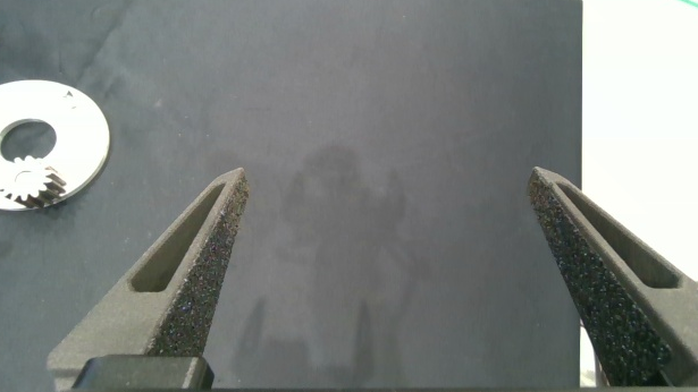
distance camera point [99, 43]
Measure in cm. 41.6
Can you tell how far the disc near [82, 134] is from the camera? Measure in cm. 37.3
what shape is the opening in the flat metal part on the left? The opening is round.
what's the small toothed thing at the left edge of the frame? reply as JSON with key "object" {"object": "gear"}
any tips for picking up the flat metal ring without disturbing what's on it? Lift the toothed part off first, since it's resting on the ring and could slide off.
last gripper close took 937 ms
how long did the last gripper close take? 937 ms
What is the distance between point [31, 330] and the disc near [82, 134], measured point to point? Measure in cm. 18.7
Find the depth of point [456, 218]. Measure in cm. 42.8
